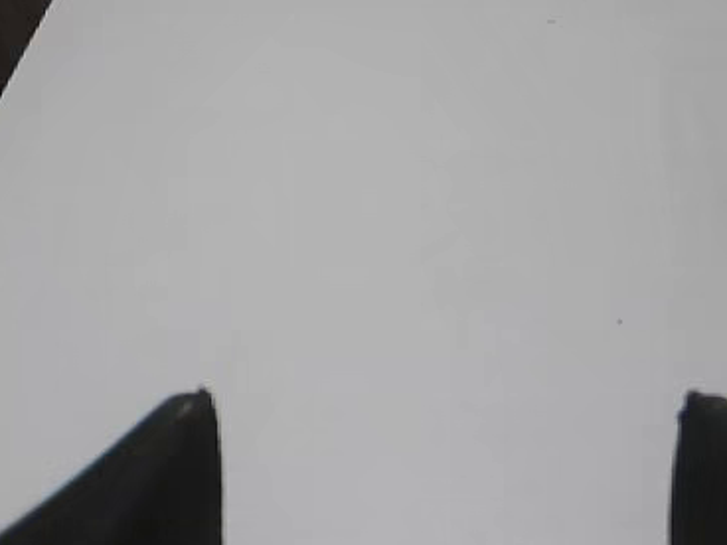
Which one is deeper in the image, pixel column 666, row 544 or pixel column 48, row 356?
pixel column 48, row 356
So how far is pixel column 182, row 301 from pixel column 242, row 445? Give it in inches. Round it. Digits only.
3
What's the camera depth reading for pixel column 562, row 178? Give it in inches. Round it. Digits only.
19
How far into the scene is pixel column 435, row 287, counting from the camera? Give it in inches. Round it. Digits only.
18
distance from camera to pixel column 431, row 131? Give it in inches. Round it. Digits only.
20
